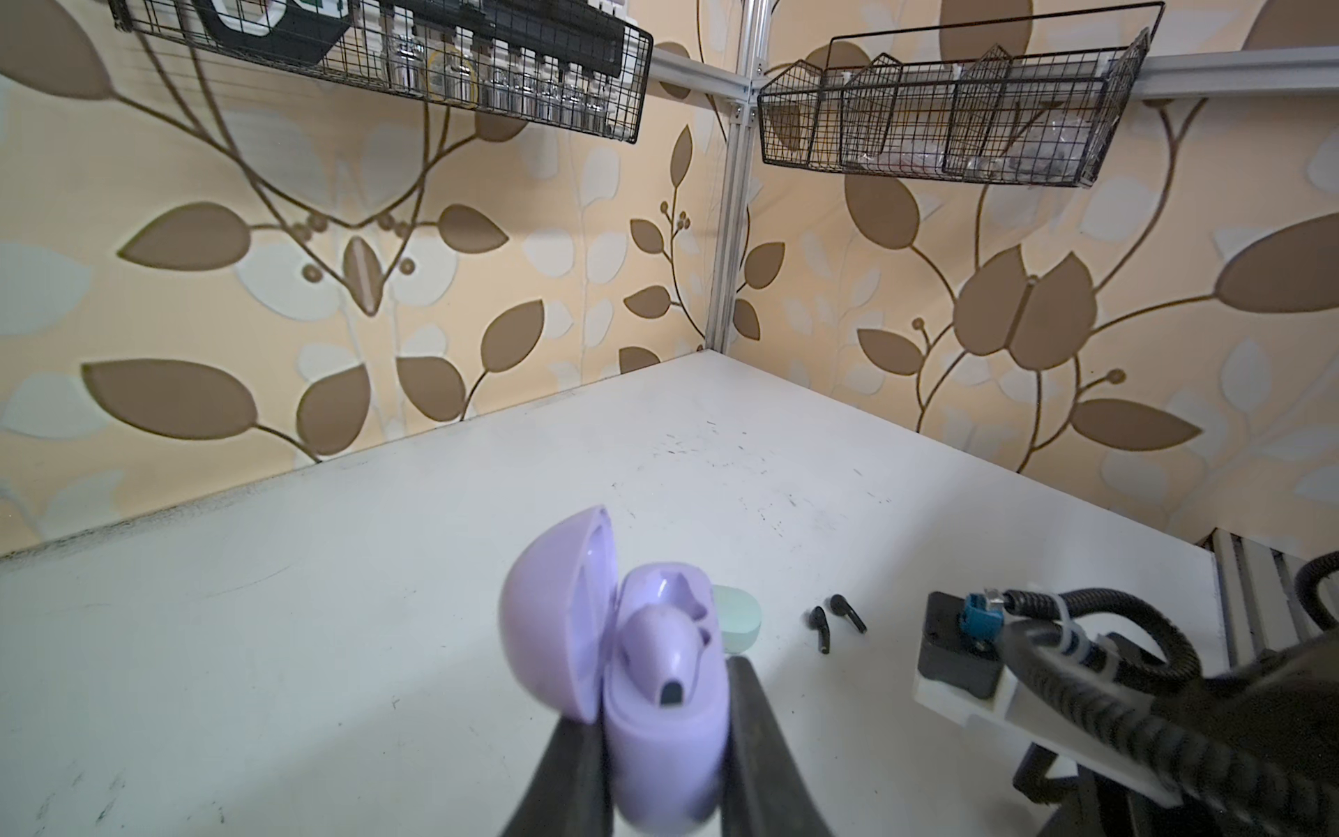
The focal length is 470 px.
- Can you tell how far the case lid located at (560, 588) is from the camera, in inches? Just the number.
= 3.0
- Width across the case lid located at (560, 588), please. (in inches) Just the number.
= 0.8
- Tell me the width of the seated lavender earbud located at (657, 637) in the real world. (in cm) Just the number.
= 1.2
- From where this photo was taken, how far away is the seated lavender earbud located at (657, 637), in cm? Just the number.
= 7.1
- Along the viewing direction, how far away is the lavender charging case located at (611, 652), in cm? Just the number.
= 7.7
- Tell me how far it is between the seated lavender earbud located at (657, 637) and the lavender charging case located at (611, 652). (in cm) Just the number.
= 1.1
